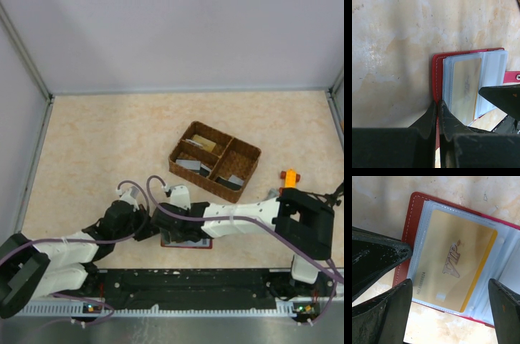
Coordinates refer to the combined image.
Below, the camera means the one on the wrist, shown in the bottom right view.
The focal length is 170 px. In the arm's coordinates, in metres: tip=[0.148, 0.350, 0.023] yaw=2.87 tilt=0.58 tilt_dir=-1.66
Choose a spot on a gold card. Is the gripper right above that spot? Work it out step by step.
Gold card: at (453, 262)
Going straight down, the gripper lands at: (450, 280)
Error right in the image ≈ 0.002 m
Error up in the image ≈ 0.017 m
Image right, in the arm's axes = (cos(yaw), sin(yaw)) = (cos(2.87), sin(2.87)) = (-0.963, 0.268)
Image up, in the arm's axes = (-sin(yaw), cos(yaw)) = (-0.268, -0.963)
Move = error right × image right + error up × image up = 0.002 × (-0.963, 0.268) + 0.017 × (-0.268, -0.963) = (-0.006, -0.016) m
New position = tip + move = (0.148, 0.350) + (-0.006, -0.016) = (0.142, 0.334) m
Length of the move = √((-0.006)² + (-0.016)²) = 0.017 m
Lined up (within 0.02 m)? 0.017 < 0.02, so yes
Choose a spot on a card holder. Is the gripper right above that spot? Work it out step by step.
Card holder: at (412, 216)
Going straight down, the gripper lands at: (450, 280)
Error right in the image ≈ -0.034 m
Error up in the image ≈ 0.057 m
Image right, in the arm's axes = (cos(yaw), sin(yaw)) = (cos(2.87), sin(2.87)) = (-0.963, 0.268)
Image up, in the arm's axes = (-sin(yaw), cos(yaw)) = (-0.268, -0.963)
Move = error right × image right + error up × image up = -0.034 × (-0.963, 0.268) + 0.057 × (-0.268, -0.963) = (0.017, -0.064) m
New position = tip + move = (0.148, 0.350) + (0.017, -0.064) = (0.165, 0.286) m
Length of the move = √(0.017² + (-0.064)²) = 0.066 m
Lined up (within 0.02 m)? 0.066 ≥ 0.02, so no
